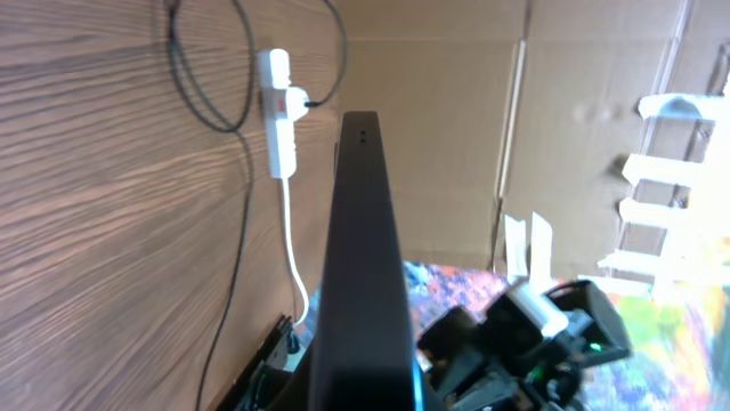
Query: Depth reading at the surface at (122, 224)?
Result: 13.8 inches
Query: Let me check the distance from the surface at (567, 271) to the surface at (249, 57).
Result: 37.0 inches
Query: Camera distance of the surface at (193, 392)?
Result: 18.7 inches
Query: Estimate the true distance between the surface at (69, 242) and the surface at (408, 88).
Result: 31.1 inches
Query: Is the surface at (69, 242) out past 17 inches from the camera?
Result: No
Query: What's the distance from my viewpoint to the surface at (408, 88)?
Result: 36.6 inches
Query: Distance between the surface at (375, 167) and the surface at (122, 224) please
Result: 13.1 inches
